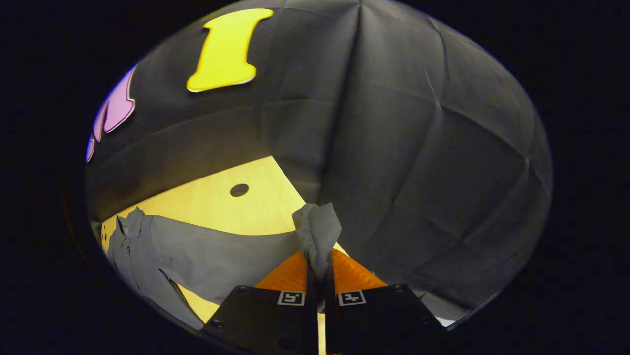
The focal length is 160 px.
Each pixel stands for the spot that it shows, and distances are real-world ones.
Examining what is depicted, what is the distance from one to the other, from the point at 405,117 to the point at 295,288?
1.344 ft

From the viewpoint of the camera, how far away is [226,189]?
37.3cm

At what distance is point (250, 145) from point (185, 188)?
0.267m

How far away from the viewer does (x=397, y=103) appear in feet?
0.992

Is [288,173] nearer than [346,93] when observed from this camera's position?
No

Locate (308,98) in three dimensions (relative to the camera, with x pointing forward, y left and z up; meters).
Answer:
(0.391, 0.022, 0.264)

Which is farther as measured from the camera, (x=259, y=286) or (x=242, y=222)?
(x=242, y=222)

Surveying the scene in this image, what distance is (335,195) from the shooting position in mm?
554

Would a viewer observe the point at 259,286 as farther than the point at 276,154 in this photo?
No

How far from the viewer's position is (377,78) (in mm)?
292

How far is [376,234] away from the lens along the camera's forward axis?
1.679ft

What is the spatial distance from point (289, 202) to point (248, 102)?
0.973 ft

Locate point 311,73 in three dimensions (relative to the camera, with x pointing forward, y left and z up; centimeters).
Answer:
(33.1, 1.3, 32.9)

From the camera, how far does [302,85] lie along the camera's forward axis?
1.151ft

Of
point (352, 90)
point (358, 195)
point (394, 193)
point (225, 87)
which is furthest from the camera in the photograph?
point (358, 195)

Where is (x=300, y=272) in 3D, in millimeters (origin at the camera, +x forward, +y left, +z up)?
(93, 11, -72)

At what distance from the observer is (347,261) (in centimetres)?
10.7

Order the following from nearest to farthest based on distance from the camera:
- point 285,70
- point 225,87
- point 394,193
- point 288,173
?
1. point 225,87
2. point 285,70
3. point 394,193
4. point 288,173

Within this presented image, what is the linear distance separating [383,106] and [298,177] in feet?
1.321

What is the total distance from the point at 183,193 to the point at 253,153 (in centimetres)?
27.3

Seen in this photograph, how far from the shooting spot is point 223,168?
44.9cm

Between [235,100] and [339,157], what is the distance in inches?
13.72

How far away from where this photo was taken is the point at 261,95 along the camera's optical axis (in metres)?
0.324
